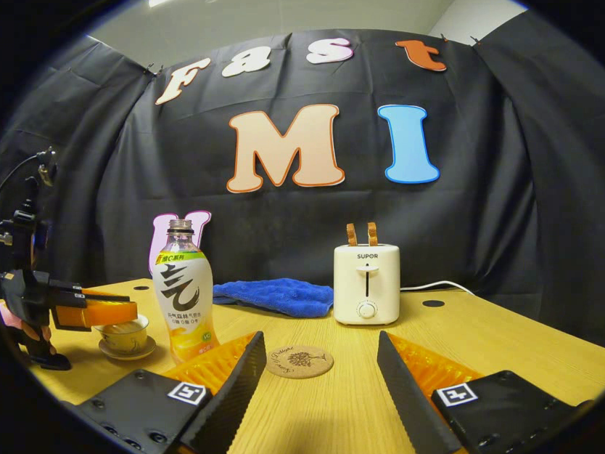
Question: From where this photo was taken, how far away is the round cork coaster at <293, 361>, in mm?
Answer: 281 mm from the camera.

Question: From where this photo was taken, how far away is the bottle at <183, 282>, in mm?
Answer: 195 mm from the camera.

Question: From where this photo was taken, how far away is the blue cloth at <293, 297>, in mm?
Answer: 536 mm from the camera.

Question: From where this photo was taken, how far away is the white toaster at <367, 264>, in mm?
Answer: 414 mm from the camera.

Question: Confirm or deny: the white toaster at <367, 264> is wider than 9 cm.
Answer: Yes

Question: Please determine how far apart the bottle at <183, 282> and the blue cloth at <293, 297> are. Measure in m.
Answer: approx 0.365 m

